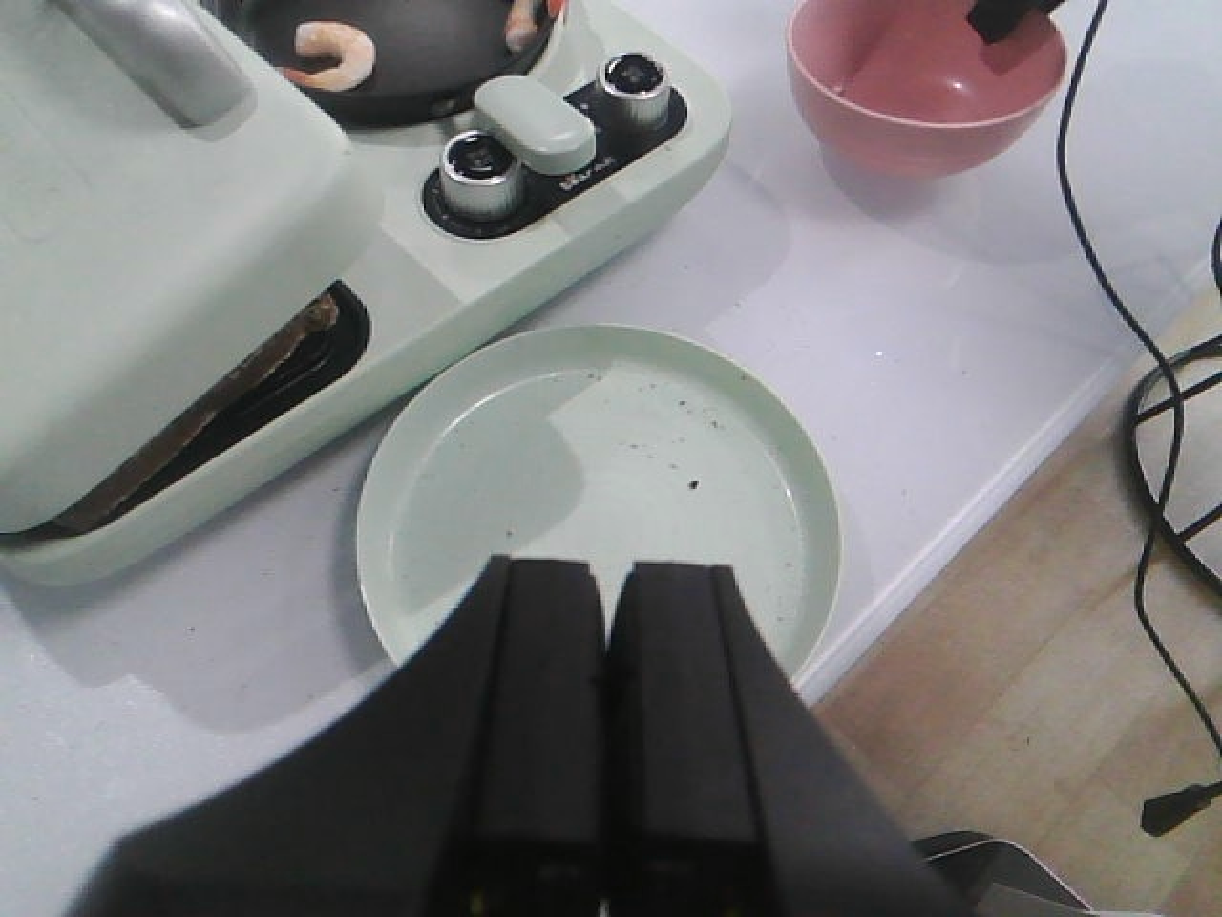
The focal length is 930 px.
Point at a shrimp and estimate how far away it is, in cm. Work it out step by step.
Location: (319, 39)
Edge pixels: (294, 47), (372, 67)
Span in the image = sqrt((372 - 294)^2 + (67 - 47)^2) = 81 px
True span: about 3.7 cm
Distance = focal length * true span / span in the image = 930 * 3.7 / 81 = 42.5 cm
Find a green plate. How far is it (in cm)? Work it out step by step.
Location: (608, 447)
Edge pixels: (364, 489), (836, 507)
Span in the image = sqrt((836 - 364)^2 + (507 - 489)^2) = 472 px
True span: about 18.3 cm
Distance = focal length * true span / span in the image = 930 * 18.3 / 472 = 36.1 cm
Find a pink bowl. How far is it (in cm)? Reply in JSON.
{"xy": [898, 85], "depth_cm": 51.6}
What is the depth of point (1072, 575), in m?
1.22
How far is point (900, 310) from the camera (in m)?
0.45
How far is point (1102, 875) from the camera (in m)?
1.03
